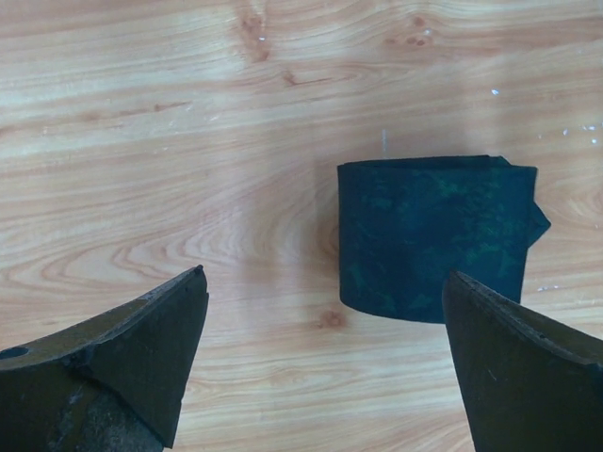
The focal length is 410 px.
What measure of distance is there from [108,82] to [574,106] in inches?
10.43

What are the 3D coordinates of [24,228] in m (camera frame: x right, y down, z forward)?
(-0.161, 0.001, 0.246)

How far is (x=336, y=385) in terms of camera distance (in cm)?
24.6

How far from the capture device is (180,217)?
24.1cm

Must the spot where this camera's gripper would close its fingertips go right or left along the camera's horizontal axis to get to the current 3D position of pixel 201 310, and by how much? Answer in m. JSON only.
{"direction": "left", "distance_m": 0.043}

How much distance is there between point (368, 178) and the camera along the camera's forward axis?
182 mm

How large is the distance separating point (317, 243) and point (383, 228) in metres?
0.065

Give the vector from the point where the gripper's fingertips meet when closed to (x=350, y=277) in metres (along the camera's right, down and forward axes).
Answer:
(0.016, 0.006, 0.048)

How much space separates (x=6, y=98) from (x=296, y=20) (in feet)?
0.554

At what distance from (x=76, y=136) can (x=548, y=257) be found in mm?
284

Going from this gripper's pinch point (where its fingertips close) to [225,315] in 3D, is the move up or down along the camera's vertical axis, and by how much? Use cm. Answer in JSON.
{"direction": "down", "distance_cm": 3.5}

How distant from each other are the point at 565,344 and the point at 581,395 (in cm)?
1.6

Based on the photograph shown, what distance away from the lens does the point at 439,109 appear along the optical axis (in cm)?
22.7

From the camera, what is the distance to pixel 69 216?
244 millimetres

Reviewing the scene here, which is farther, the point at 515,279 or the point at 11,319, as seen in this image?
the point at 11,319

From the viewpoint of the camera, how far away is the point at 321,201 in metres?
0.236

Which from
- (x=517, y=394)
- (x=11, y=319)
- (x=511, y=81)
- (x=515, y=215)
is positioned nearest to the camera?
(x=517, y=394)

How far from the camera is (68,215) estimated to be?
0.244 m

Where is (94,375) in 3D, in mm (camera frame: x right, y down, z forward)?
(-39, 28, 78)

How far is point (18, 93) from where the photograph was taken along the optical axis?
23.8cm

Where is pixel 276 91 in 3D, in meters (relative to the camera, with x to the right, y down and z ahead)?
(-0.014, -0.075, 0.231)

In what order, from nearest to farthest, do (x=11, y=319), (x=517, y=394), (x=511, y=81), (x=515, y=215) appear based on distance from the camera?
(x=517, y=394) → (x=515, y=215) → (x=511, y=81) → (x=11, y=319)

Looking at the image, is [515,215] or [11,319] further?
[11,319]

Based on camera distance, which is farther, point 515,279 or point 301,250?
point 301,250

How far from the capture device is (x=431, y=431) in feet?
0.808

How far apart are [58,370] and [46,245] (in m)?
0.209

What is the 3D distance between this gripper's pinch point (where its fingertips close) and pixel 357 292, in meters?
0.051
